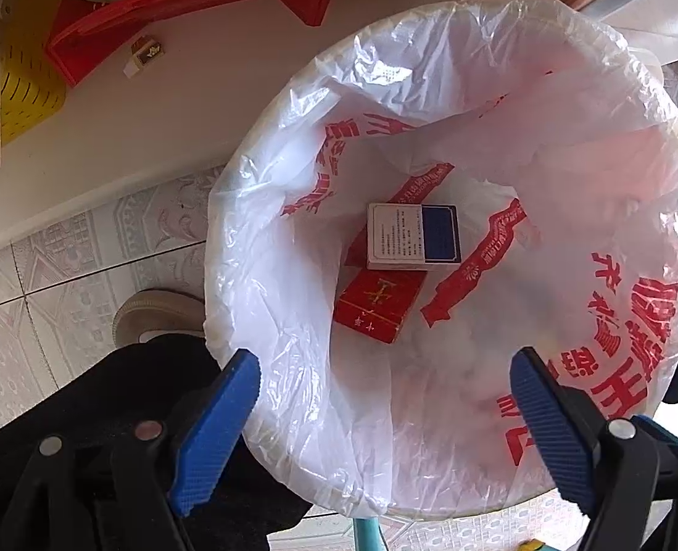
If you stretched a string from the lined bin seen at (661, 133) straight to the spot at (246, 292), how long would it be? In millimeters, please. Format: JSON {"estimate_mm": 207}
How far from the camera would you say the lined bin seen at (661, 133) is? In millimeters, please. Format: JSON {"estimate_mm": 123}
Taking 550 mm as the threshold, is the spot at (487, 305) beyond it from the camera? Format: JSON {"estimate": false}
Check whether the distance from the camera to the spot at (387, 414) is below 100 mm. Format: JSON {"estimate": false}
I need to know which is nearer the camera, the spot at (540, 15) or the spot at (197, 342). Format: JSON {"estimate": "spot at (540, 15)"}
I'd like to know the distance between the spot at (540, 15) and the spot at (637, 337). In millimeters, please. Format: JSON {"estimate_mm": 178}
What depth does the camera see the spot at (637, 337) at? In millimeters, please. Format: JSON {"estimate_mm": 164}
